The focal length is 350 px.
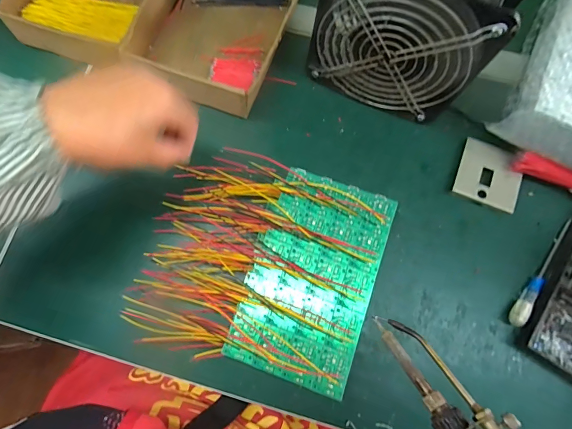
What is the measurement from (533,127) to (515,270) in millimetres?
139

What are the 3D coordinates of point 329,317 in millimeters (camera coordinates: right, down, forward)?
(36, 87, 297)

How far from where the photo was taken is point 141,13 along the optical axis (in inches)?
14.18

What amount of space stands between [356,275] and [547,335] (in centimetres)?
19.8

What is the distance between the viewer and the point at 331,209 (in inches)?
12.68

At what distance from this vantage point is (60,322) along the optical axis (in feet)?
1.050

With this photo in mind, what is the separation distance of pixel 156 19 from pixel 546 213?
1.542 feet

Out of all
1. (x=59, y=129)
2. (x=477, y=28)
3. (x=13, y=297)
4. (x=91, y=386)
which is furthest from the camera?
(x=91, y=386)

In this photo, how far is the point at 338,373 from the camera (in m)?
0.286

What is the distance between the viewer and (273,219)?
315mm

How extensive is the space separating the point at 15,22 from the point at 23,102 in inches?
9.89

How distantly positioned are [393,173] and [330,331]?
18.2cm

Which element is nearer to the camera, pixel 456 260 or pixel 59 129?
pixel 59 129

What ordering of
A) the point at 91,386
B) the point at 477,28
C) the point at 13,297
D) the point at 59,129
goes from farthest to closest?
1. the point at 91,386
2. the point at 13,297
3. the point at 477,28
4. the point at 59,129

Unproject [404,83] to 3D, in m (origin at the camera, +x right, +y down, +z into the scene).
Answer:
(0.113, -0.126, 0.348)

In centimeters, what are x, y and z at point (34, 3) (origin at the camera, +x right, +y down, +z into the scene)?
(-28.7, -24.2, 37.7)

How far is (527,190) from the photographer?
0.387m

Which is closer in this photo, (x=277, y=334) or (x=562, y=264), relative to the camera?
(x=277, y=334)

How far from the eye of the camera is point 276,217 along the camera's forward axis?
0.316m

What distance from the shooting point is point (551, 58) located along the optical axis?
364 millimetres

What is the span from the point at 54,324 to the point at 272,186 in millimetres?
248

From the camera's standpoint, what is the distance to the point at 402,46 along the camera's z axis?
1.022ft

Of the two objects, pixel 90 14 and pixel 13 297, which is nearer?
pixel 13 297
